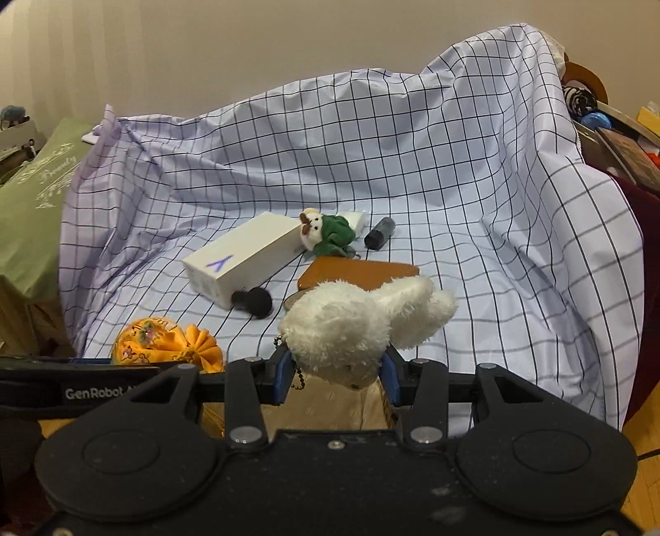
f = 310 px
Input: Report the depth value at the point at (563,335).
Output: Its depth is about 28.0 centimeters.
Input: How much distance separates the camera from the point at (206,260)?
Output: Approximately 40.7 centimeters.
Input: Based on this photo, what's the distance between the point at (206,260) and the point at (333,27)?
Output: ~51.4 centimeters
